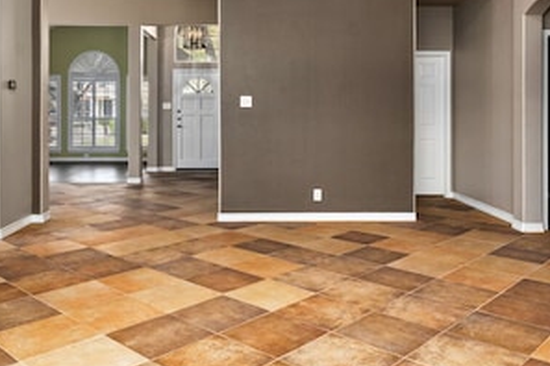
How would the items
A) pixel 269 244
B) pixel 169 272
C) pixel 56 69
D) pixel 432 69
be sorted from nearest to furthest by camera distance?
pixel 169 272 < pixel 269 244 < pixel 432 69 < pixel 56 69

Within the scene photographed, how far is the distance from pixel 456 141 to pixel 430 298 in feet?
13.5

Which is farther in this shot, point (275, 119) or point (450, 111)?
point (450, 111)

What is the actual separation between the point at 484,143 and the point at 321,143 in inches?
79.7

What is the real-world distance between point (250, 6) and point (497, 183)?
3.28 m

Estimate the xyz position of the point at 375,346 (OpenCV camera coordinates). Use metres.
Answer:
(0.48, 0.78, 2.74)

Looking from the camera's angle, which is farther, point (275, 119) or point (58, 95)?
point (58, 95)

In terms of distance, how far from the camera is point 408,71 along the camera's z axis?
5.56m

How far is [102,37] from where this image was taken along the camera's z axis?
11725 millimetres

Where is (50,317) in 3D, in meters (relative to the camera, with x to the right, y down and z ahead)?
(-1.26, 0.74, 3.05)

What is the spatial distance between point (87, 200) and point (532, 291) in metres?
5.19

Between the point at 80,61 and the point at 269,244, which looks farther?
the point at 80,61

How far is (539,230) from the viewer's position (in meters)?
5.25

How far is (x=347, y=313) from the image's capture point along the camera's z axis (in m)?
3.16

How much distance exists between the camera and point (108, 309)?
3.16 m

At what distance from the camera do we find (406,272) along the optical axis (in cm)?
394

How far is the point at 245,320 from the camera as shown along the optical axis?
120 inches

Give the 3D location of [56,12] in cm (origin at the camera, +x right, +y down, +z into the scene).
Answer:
(-343, -269, 799)

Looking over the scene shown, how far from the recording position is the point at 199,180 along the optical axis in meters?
8.90

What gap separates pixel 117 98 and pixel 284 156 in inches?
297

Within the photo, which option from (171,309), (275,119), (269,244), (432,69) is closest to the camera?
(171,309)

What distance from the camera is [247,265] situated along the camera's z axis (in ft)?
13.4

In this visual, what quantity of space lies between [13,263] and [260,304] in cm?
202
